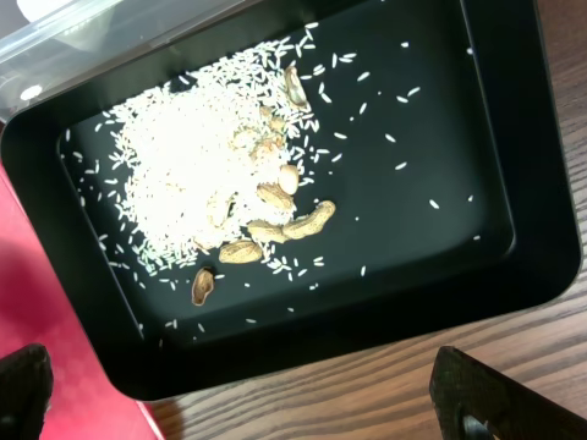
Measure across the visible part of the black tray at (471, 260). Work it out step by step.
Actual size: about 27.1 cm
Edge pixels: (42, 243), (554, 113)
Size in pixels = sqrt((554 - 42)^2 + (243 - 113)^2) = 528 px
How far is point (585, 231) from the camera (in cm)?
22.7
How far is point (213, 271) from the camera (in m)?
0.257
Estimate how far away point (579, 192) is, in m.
0.222
